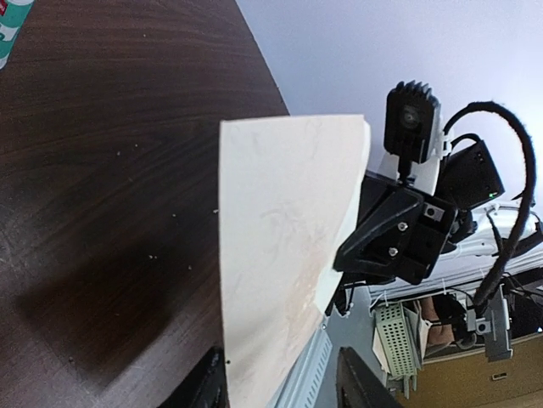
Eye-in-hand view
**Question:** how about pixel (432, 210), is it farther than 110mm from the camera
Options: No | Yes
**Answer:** Yes

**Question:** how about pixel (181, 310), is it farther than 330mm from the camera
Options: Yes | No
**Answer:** No

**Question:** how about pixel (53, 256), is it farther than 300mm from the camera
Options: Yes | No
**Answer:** No

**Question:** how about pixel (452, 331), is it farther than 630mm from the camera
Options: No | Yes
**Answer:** Yes

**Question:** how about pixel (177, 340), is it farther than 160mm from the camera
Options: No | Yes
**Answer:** Yes

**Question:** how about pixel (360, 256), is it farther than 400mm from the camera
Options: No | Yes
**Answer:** No

